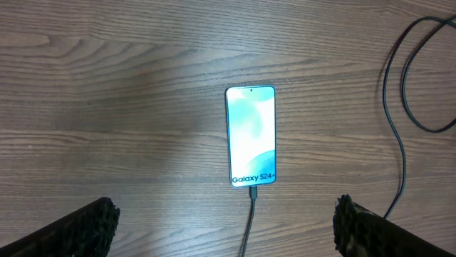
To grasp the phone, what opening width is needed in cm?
7.4 centimeters.

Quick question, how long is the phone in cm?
15.6 centimeters.

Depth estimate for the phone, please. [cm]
34.5 centimeters.

